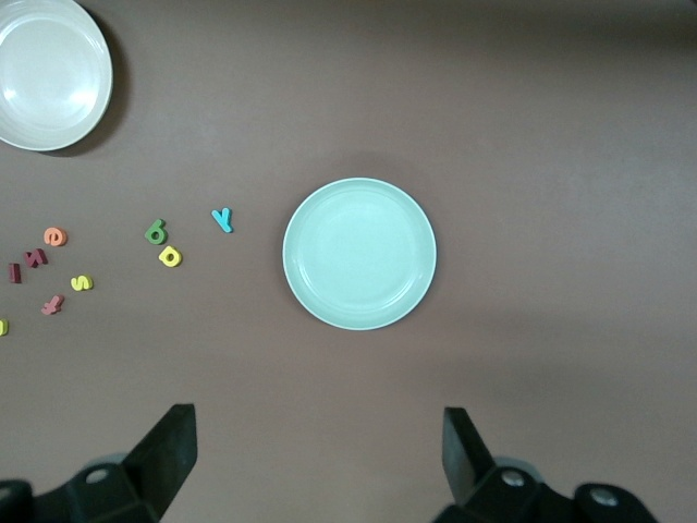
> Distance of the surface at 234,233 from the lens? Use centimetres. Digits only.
57.5
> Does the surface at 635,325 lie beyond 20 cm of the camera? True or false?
true
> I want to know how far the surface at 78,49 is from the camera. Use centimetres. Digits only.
54.3
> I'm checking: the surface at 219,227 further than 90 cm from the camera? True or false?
false
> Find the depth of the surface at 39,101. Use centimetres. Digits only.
55.4
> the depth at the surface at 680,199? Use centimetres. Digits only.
55.3
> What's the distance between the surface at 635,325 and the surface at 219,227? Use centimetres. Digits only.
58.7
